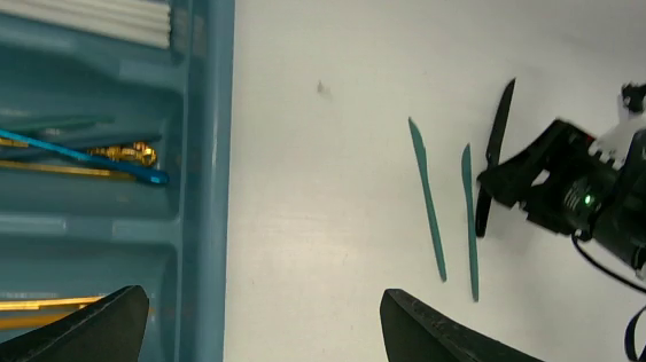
**To centre the tray at 5,235 by extending the frame, which side should I extend, right or left?**
left

**If you kept only the pixel columns with index below width / 2, would the teal knife at 420,152 still be visible?**
no

